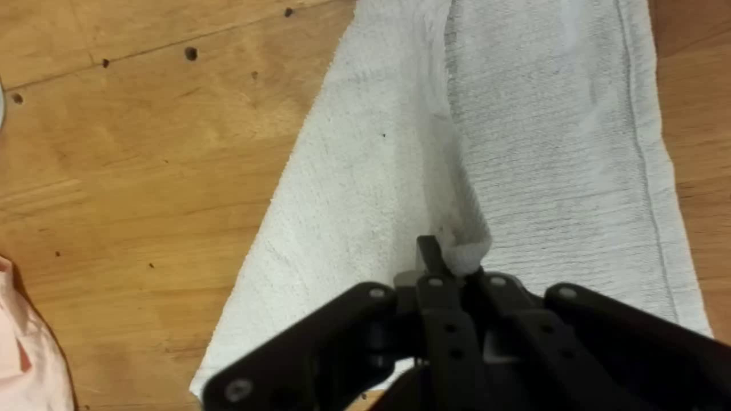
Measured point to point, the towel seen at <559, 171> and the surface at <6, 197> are 44 centimetres apart.
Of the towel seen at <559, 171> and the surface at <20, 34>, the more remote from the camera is the surface at <20, 34>.
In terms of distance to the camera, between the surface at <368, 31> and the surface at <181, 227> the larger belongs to the surface at <181, 227>.
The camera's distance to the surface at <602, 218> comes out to 27 centimetres.
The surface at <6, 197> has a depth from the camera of 36 centimetres.
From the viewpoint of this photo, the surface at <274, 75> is 29 centimetres away.
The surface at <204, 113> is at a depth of 30 centimetres.
